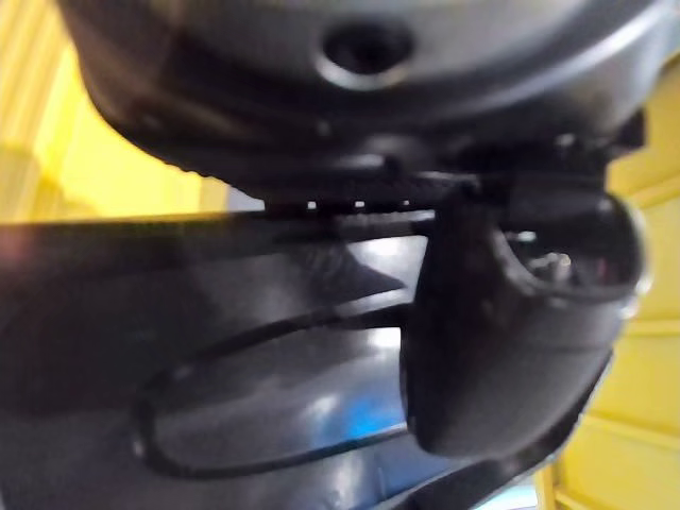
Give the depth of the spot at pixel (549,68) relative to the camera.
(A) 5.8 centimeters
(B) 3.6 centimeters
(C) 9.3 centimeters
B
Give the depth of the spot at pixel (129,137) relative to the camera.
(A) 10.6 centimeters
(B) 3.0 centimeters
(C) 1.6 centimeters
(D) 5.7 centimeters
D
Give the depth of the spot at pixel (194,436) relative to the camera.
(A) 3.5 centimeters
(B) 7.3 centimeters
B
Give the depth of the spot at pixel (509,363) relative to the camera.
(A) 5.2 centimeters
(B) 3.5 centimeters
A
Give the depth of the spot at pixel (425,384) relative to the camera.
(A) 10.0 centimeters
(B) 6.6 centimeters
B
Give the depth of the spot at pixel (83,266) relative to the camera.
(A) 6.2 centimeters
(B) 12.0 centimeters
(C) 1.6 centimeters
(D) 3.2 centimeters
A
